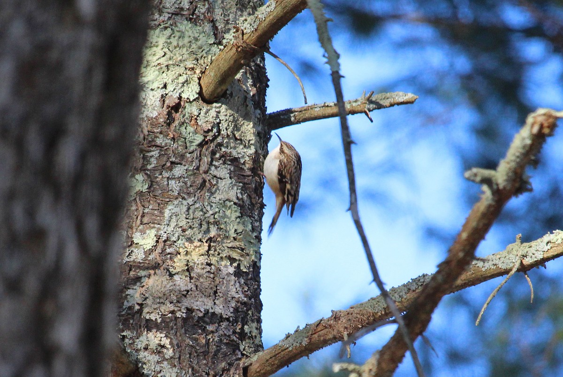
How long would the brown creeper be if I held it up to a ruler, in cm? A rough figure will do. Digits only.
12

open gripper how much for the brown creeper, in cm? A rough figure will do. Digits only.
4

